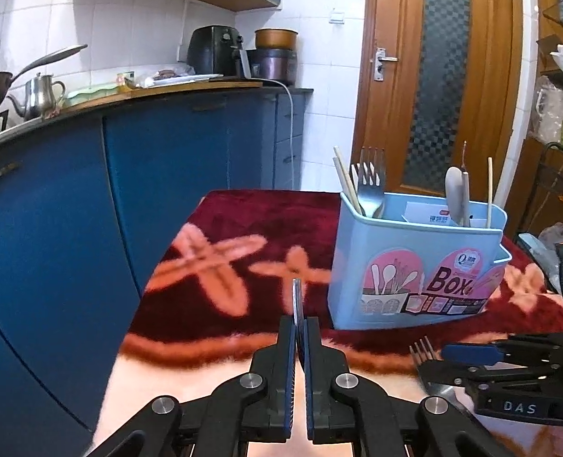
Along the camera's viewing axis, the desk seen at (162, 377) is 19.0 cm out.
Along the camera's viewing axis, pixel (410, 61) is 112.1 cm out.
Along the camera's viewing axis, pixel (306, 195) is 51.5 cm out.
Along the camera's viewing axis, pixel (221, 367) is 20.3 cm out.
